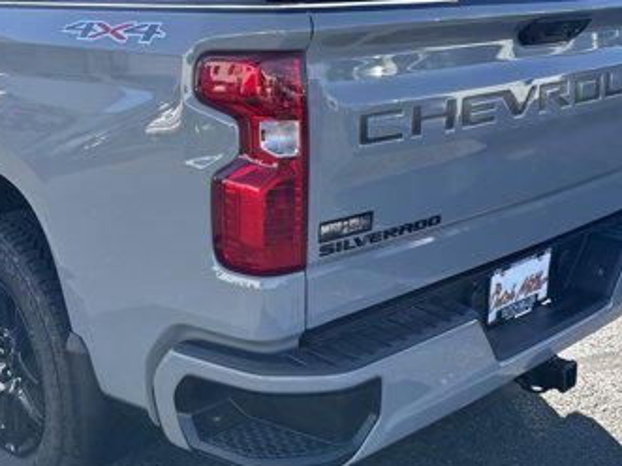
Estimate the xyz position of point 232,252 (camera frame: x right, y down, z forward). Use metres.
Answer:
(-0.18, 0.04, 1.97)

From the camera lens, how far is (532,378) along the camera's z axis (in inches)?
116

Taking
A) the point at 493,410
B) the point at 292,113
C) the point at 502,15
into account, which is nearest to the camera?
the point at 292,113

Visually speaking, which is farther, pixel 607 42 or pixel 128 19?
pixel 607 42

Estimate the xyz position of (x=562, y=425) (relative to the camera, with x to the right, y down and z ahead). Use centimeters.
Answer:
(92, 70, 341)

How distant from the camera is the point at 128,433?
2.61 m

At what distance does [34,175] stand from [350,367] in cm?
101

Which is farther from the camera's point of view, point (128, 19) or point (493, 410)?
point (493, 410)

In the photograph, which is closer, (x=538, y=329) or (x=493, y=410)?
(x=538, y=329)

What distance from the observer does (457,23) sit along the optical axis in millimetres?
2233

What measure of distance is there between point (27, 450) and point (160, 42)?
4.83ft

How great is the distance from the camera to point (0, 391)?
289 centimetres

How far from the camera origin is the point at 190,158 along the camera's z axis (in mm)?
1967

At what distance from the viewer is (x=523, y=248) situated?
2.67 meters

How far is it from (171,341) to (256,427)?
0.30 meters

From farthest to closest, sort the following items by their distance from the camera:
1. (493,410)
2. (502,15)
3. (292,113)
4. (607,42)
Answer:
1. (493,410)
2. (607,42)
3. (502,15)
4. (292,113)

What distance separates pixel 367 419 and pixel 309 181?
23.3 inches

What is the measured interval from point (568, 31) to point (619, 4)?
32 centimetres

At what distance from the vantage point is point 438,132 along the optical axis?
2.23 metres

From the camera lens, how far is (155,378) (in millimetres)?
2161

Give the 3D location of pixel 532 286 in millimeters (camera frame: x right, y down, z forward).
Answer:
(662, 157, 2752)

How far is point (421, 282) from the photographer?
7.62 ft

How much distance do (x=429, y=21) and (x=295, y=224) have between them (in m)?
0.62
